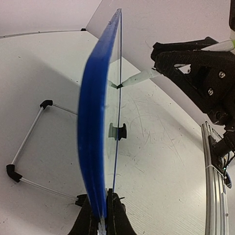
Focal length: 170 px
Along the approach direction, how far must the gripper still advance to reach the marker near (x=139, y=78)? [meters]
That'd be 0.092 m.
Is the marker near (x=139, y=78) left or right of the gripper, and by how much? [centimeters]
My estimate is 3.4 cm to the right.
